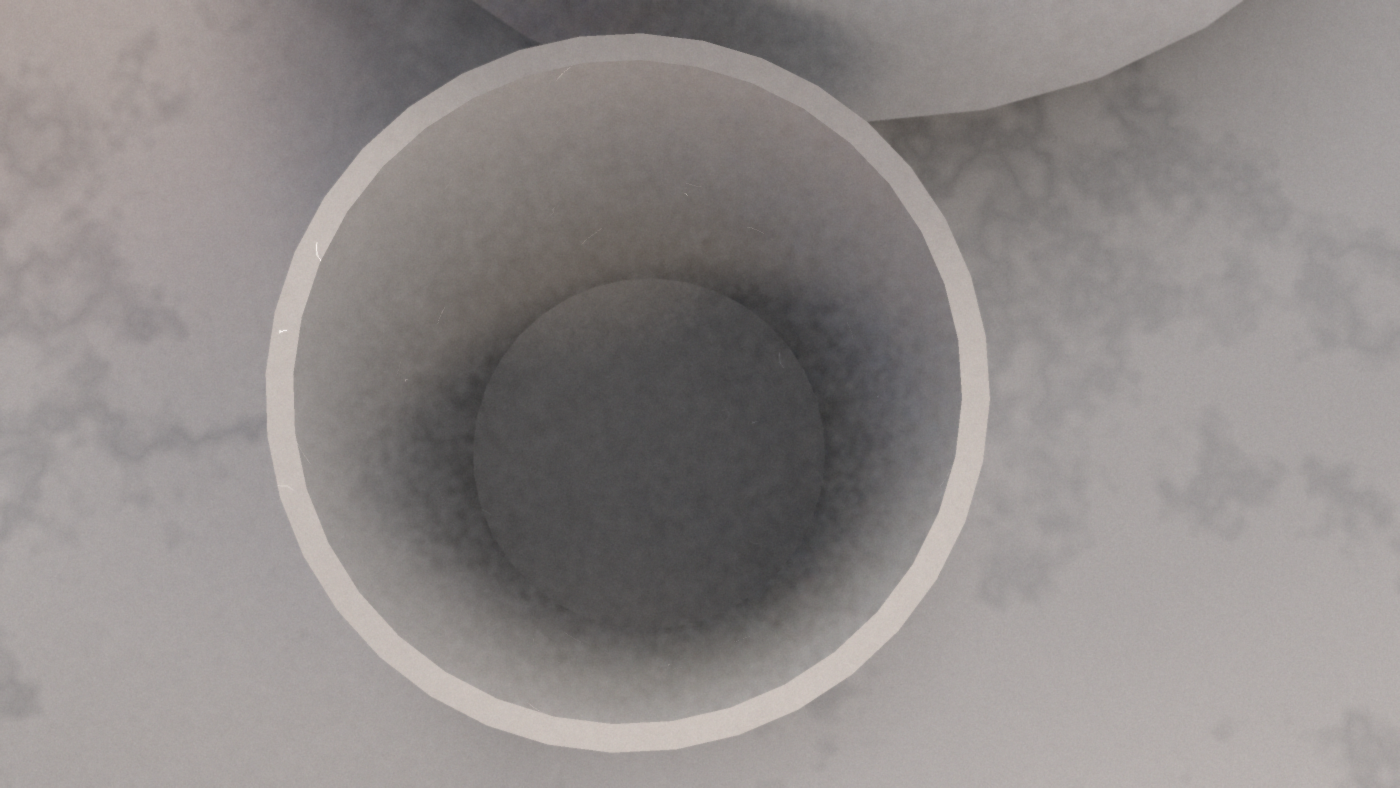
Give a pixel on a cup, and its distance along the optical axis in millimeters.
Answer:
[627,393], 328 millimeters

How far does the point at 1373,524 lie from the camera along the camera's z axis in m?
0.328

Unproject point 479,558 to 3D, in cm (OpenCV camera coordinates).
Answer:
(-2.9, 2.2, 31.0)

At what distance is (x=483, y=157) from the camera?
274 mm

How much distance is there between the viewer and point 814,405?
0.327 meters

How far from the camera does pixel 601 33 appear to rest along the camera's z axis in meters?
0.314

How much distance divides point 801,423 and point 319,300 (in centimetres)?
8.9

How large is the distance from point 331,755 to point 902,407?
3.94 inches

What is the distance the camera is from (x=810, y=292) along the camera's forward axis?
0.999 feet

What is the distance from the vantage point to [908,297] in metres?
0.270

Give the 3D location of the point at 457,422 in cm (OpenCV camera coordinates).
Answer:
(-3.3, 0.4, 31.9)

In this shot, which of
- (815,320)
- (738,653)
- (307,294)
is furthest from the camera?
(815,320)

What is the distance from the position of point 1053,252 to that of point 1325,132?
0.043 metres

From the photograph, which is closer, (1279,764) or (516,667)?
(516,667)

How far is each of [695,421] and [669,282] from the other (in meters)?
0.020

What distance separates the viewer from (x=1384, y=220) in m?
0.334

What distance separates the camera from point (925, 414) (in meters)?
0.270

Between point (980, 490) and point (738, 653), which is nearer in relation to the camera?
point (738, 653)
